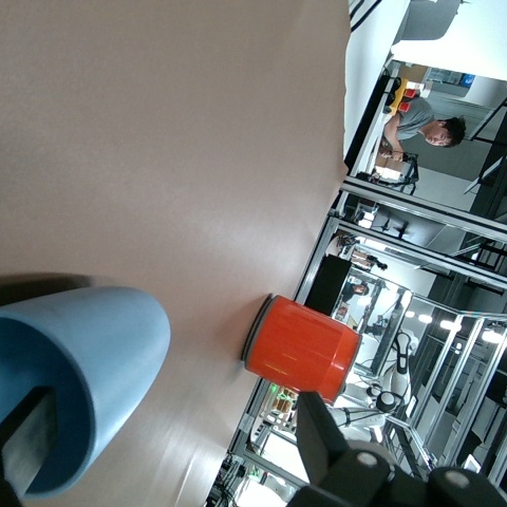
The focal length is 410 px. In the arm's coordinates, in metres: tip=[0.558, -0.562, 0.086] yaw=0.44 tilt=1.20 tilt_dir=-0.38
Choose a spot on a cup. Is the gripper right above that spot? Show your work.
Cup: at (89, 343)
Going straight down, the gripper lands at: (119, 380)
Offset right in the image: about 0.001 m
Offset up in the image: about 0.018 m
Image right, in the arm's axes = (cos(yaw), sin(yaw)) = (cos(0.44), sin(0.44)) = (0.905, 0.426)
Image up, in the arm's axes = (-sin(yaw), cos(yaw)) = (-0.426, 0.905)
Move = offset right * image right + offset up * image up = 0.001 * (0.905, 0.426) + 0.018 * (-0.426, 0.905) = (-0.007, 0.017) m
New position = tip + move = (0.558, -0.562) + (-0.007, 0.017) = (0.551, -0.545) m
Distance to move = sqrt((-0.007)^2 + 0.017^2) = 0.018 m
Lined up (within 0.02 m)? 0.018 < 0.02, so yes
